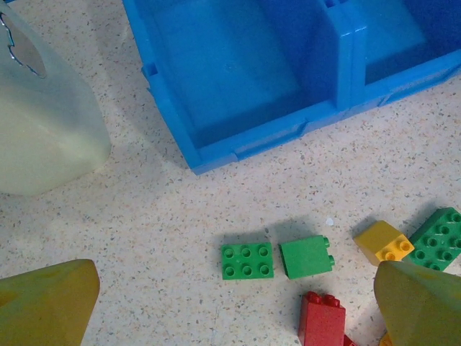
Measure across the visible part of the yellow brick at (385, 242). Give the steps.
Actual size ≈ 3.8 cm
Endpoints: (366, 257), (400, 232)
Size in pixels = √((400 − 366)² + (257 − 232)²) = 42 px
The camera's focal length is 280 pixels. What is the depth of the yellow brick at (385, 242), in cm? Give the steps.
Distance from the camera = focal length × actual size / size in pixels = 280 × 3.8 / 42 = 25.3 cm
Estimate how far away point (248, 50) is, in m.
0.33
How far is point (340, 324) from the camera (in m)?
0.23
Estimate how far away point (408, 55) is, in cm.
30.8
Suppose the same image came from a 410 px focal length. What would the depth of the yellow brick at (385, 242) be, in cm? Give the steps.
Distance from the camera = focal length × actual size / size in pixels = 410 × 3.8 / 42 = 37.1 cm
